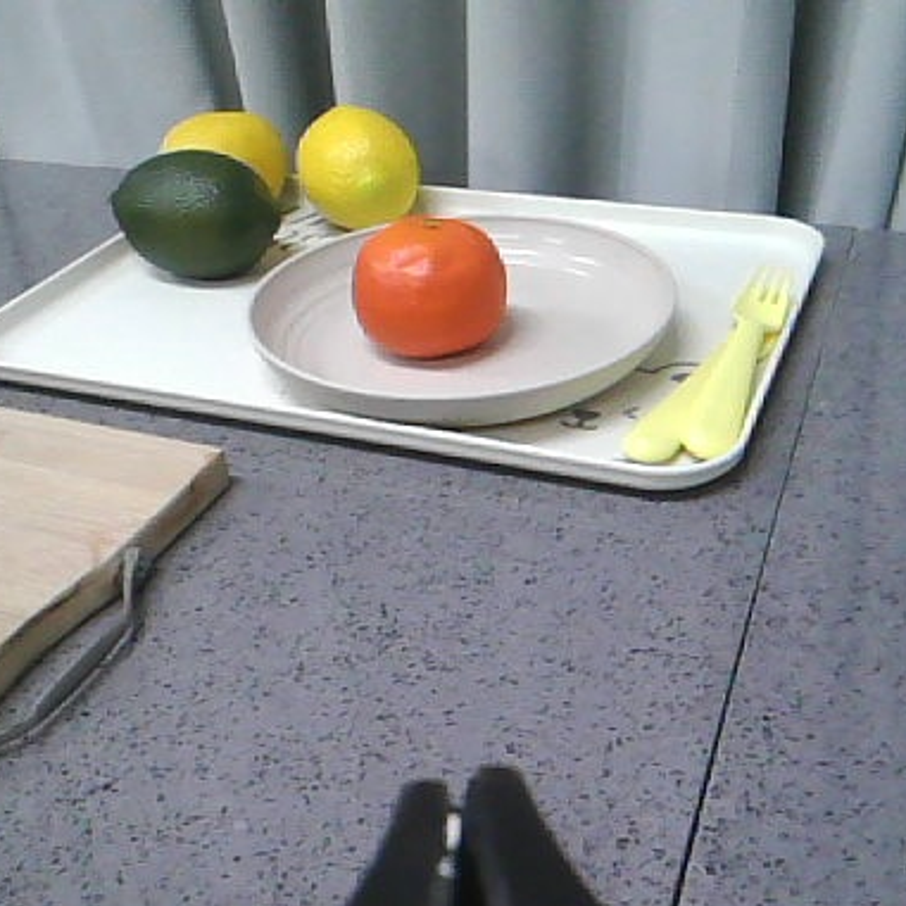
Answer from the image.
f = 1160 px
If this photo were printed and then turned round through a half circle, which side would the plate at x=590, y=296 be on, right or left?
left
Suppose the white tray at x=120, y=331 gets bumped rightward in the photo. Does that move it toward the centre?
yes
